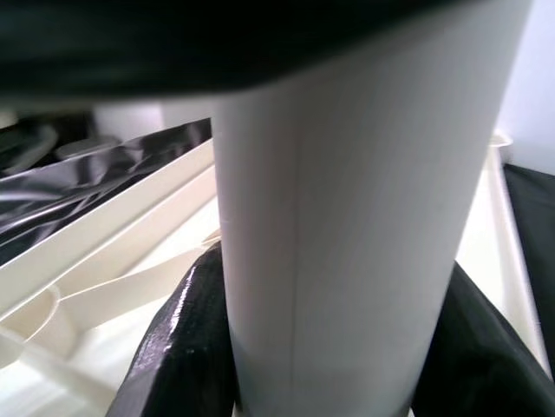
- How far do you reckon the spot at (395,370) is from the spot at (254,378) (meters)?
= 0.024
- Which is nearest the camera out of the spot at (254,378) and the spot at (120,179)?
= spot at (254,378)
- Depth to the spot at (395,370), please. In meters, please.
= 0.057
